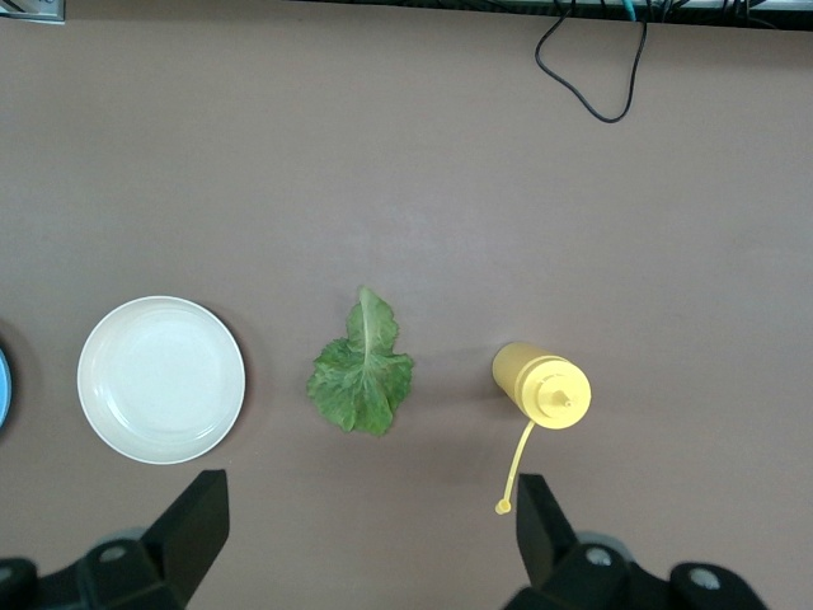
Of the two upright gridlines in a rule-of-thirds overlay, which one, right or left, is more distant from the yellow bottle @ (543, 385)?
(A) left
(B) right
(A)

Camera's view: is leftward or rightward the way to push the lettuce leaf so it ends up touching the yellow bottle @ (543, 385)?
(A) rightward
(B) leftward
(A)

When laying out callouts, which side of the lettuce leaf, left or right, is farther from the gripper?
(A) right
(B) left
(B)

